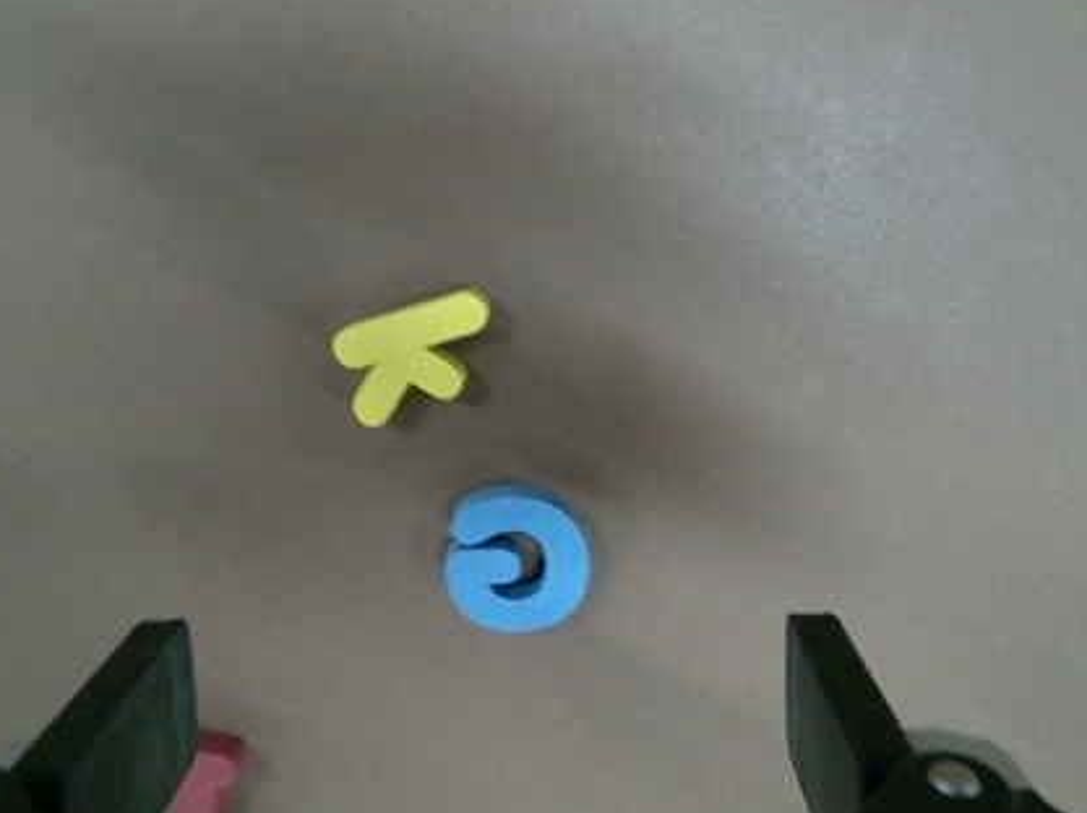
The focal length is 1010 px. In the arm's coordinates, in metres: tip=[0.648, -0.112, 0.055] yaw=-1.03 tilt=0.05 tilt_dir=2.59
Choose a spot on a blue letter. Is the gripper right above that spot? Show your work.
Blue letter: pixel (517, 558)
Spot straight below the gripper: (515, 511)
Gap right in the picture ≈ 0.001 m
Gap up in the picture ≈ -0.011 m
Picture right, in the arm's axes = (cos(yaw), sin(yaw)) = (cos(-1.03), sin(-1.03)) = (0.515, -0.857)
Picture up, in the arm's axes = (-sin(yaw), cos(yaw)) = (0.857, 0.515)
Move = gap right · picture right + gap up · picture up = 0.001 · (0.515, -0.857) + (-0.011) · (0.857, 0.515) = (-0.009, -0.007) m
New position = tip + move = (0.648, -0.112) + (-0.009, -0.007) = (0.639, -0.119) m
Distance to move = √((-0.009)² + (-0.007)²) = 0.011 m
Lined up (within 0.02 m)? 0.011 < 0.02, so yes
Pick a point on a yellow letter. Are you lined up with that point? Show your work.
Yellow letter: pixel (413, 353)
Spot straight below the gripper: (515, 511)
Gap right in the picture ≈ -0.020 m
Gap up in the picture ≈ 0.035 m
Picture right, in the arm's axes = (cos(yaw), sin(yaw)) = (cos(-1.03), sin(-1.03)) = (0.515, -0.857)
Picture up, in the arm's axes = (-sin(yaw), cos(yaw)) = (0.857, 0.515)
Move = gap right · picture right + gap up · picture up = -0.020 · (0.515, -0.857) + 0.035 · (0.857, 0.515) = (0.020, 0.035) m
New position = tip + move = (0.648, -0.112) + (0.020, 0.035) = (0.668, -0.077) m
Distance to move = √(0.020² + 0.035²) = 0.040 m
Lined up (within 0.02 m)? 0.040 ≥ 0.02, so no
